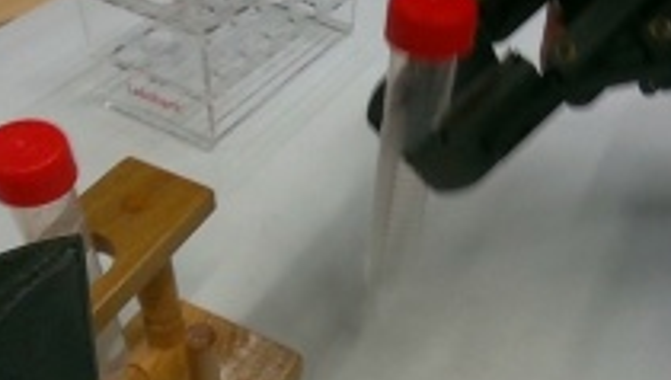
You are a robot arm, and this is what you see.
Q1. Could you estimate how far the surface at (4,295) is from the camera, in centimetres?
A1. around 7.0 cm

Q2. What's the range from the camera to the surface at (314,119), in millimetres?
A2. around 403 mm

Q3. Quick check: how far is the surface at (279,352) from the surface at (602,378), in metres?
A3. around 0.133 m

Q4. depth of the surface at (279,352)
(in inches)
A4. around 10.4 in

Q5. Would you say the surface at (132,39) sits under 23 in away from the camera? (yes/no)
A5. yes

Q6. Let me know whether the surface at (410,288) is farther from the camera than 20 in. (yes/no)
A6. no

